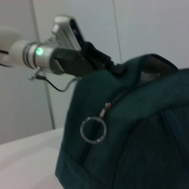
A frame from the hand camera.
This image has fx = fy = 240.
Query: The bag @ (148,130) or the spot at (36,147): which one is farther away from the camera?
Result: That's the spot at (36,147).
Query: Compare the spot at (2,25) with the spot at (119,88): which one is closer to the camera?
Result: Should be the spot at (119,88).
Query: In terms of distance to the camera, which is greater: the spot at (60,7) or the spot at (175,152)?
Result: The more distant is the spot at (60,7).
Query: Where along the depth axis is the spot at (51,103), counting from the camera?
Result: The depth is 1.481 metres.
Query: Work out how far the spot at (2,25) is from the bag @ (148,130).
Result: Roughly 1.320 metres in a straight line.
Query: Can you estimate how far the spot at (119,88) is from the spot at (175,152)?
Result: Somewhere around 0.099 metres.
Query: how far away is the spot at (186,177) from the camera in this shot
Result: 0.271 metres or so.
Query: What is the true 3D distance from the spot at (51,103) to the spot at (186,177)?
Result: Close to 1.265 metres.
